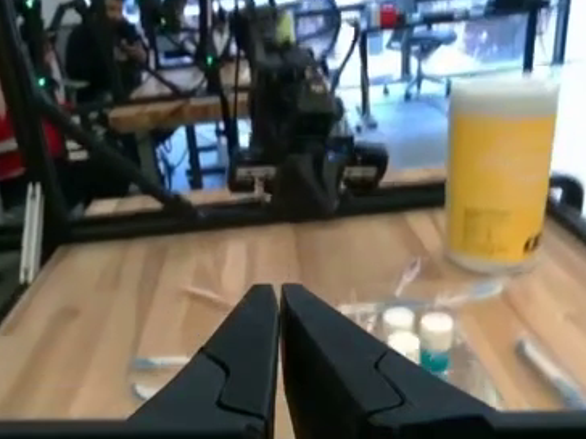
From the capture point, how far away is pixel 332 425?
0.073 meters

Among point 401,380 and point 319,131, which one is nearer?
point 401,380

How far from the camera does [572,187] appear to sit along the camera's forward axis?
77.6 centimetres

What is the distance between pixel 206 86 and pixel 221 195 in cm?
104.2

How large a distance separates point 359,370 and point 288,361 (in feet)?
0.089

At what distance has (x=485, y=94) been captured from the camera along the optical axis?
567 millimetres

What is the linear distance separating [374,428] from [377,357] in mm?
17

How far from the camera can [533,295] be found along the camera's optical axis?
1.940 ft

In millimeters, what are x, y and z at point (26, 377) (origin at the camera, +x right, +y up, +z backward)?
(-276, -164, -514)

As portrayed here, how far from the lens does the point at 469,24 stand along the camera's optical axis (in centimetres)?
444.2

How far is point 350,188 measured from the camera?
2.344ft

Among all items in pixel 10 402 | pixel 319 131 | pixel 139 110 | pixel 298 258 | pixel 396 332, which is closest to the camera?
pixel 396 332

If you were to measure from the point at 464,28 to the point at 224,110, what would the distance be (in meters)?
3.394

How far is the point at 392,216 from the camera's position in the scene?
0.805 m

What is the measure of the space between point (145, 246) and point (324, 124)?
0.330 meters

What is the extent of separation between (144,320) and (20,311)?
17.6 cm

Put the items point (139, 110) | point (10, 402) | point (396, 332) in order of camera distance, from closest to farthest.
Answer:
1. point (396, 332)
2. point (10, 402)
3. point (139, 110)

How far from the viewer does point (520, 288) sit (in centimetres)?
60.6

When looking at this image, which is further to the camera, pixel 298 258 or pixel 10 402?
pixel 298 258

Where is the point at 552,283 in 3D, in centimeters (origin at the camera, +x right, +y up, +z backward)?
(28.4, -7.1, -60.8)

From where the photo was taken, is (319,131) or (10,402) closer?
(10,402)

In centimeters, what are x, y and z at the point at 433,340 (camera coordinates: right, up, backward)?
(9.9, -8.6, -38.7)

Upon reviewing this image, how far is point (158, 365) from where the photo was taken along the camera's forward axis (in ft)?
1.698
